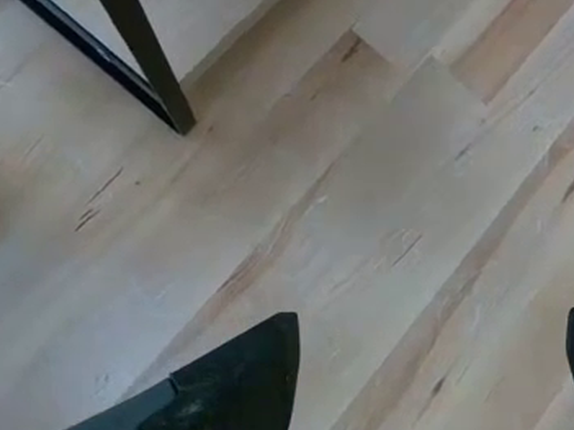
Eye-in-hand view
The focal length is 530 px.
the surface at (38, 313) distance from lens ... 27.2 centimeters
real distance the surface at (38, 313) to the surface at (304, 241) ... 13.0 centimeters
further back: the surface at (165, 417) or the surface at (551, 326) ... The surface at (551, 326)
measured depth of the surface at (113, 355) ... 26.8 centimeters
viewer distance to the surface at (249, 59) ... 29.7 centimeters
camera range to the surface at (136, 92) ... 28.8 centimeters
depth to the surface at (304, 241) ... 27.9 centimeters
